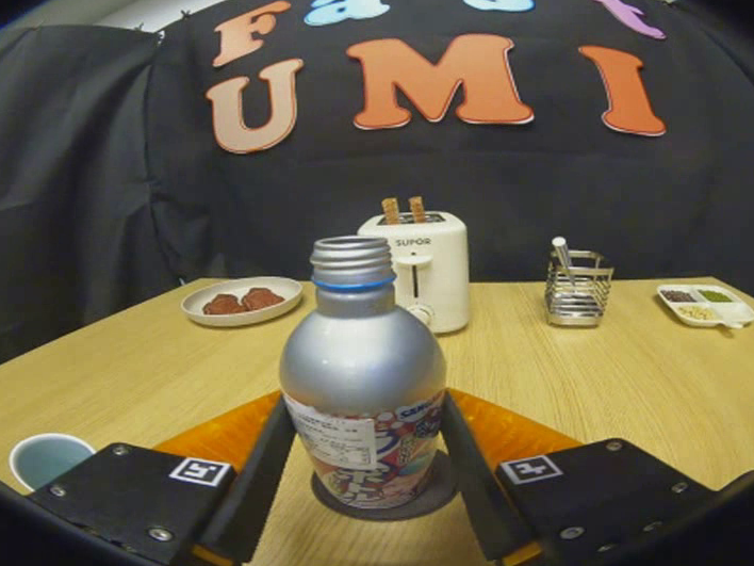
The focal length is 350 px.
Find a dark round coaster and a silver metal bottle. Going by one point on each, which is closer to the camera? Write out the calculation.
Dark round coaster: at (440, 488), depth ~ 15.9 cm
Silver metal bottle: at (364, 369), depth ~ 10.7 cm
Depths: 10.7 < 15.9
Closer to the camera: silver metal bottle
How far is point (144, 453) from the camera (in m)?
0.074
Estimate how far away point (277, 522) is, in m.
0.155
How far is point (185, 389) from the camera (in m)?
0.310
